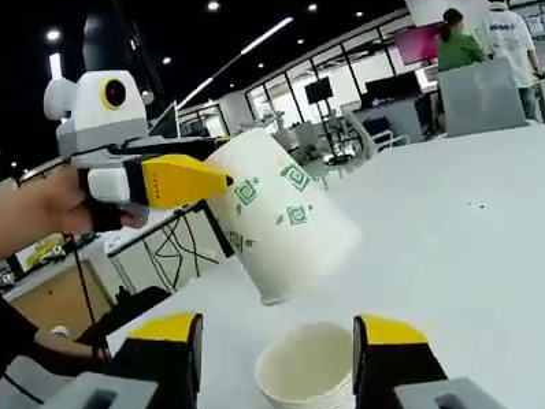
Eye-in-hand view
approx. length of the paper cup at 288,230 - 3.2 in.
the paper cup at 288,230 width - 2.1 in.
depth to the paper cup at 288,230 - 5.4 in.
